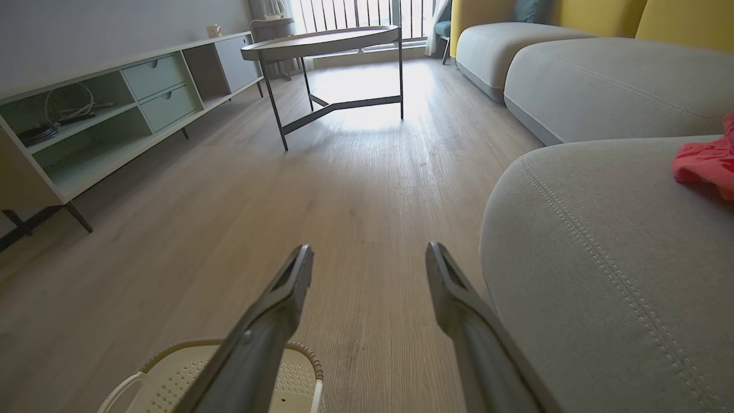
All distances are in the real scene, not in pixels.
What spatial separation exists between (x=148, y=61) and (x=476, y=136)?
1.60 meters

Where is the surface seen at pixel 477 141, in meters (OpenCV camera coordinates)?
(0.489, -0.277, 1.253)

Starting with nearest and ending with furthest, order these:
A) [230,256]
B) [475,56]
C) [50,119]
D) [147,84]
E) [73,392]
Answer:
1. [73,392]
2. [230,256]
3. [50,119]
4. [147,84]
5. [475,56]

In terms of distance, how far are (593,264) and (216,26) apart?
2.74 m

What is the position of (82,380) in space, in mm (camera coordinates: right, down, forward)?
(-616, 381, 579)

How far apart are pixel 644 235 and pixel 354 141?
1.26 metres

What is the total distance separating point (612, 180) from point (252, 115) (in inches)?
84.34

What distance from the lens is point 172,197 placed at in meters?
1.21

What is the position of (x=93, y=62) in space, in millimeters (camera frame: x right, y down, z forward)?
(-1380, -718, 1369)

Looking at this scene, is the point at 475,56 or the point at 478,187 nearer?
the point at 478,187

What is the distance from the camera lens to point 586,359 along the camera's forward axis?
244 mm

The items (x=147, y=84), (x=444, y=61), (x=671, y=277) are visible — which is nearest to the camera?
(x=671, y=277)

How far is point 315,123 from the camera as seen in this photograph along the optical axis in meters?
1.72

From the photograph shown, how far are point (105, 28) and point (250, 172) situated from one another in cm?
115.6

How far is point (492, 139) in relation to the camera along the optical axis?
4.099 feet

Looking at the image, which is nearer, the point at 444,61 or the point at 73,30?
the point at 73,30

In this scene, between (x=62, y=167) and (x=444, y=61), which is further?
(x=444, y=61)

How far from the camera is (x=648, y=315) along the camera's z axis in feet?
0.68

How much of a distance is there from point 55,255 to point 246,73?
64.66 inches

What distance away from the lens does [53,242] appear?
1.05 m

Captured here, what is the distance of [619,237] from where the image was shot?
0.26 metres

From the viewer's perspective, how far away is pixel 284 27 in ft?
8.69

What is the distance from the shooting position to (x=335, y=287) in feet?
2.31
